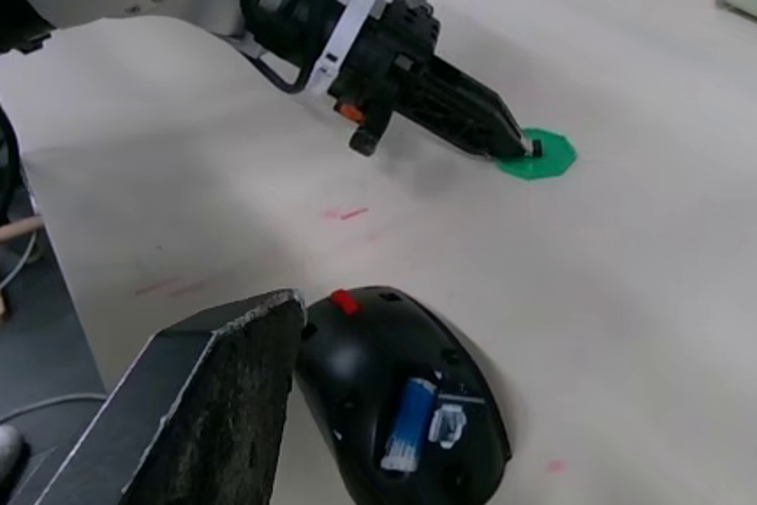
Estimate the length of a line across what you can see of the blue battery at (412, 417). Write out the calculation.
Physical size ≈ 3.2 cm
Edge pixels: (397, 472), (424, 379)
Apparent size = √((424 − 397)² + (472 − 379)²) = 97 px
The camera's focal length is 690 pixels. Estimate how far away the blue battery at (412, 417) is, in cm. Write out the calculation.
Depth = focal length × physical size ÷ apparent size = 690 × 3.2 ÷ 97 = 22.8 cm
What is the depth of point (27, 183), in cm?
38.2
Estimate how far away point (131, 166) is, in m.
0.386
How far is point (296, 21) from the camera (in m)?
0.335
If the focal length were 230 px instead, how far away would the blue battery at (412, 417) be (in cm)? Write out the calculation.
Depth = focal length × physical size ÷ apparent size = 230 × 3.2 ÷ 97 = 7.6 cm
